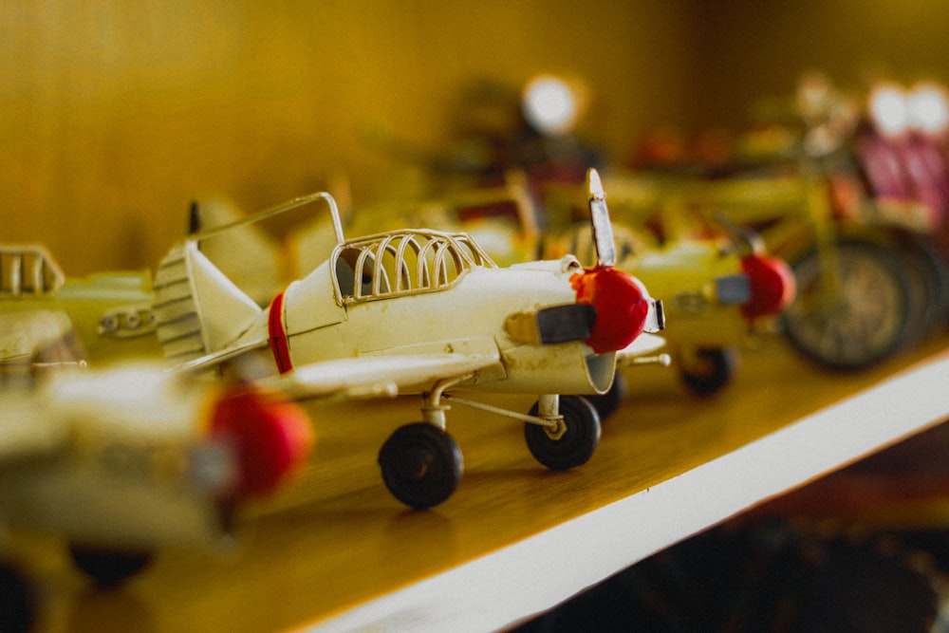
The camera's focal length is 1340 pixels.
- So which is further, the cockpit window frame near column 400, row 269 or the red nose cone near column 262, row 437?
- the cockpit window frame
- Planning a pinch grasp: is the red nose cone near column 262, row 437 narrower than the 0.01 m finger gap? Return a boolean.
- false
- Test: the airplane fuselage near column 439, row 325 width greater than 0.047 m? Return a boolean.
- false
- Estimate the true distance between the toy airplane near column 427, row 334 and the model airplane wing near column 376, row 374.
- 0.034 m
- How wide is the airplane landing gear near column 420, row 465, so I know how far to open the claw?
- 0.022 m
